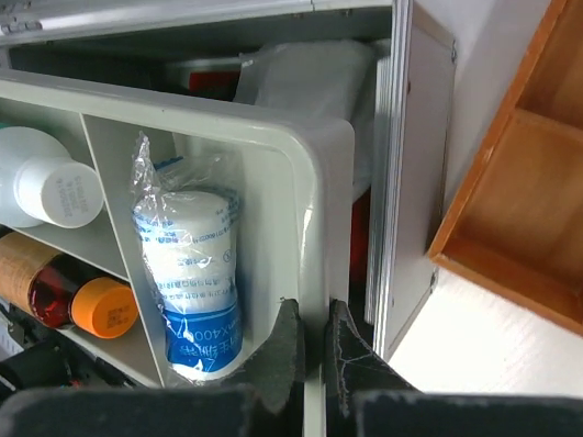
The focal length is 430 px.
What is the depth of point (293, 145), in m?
0.104
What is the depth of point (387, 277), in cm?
19.8
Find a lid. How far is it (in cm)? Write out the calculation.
Location: (102, 309)
Opposite edges: (77, 293), (134, 322)
Apparent size = √((134 - 77)² + (322 - 293)²) = 64 px
Actual size ≈ 3.1 cm
Distance = focal length × actual size / apparent size = 430 × 3.1 / 64 = 20.8 cm
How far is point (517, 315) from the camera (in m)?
0.278
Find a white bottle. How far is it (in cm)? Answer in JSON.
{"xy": [30, 182], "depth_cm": 17.5}
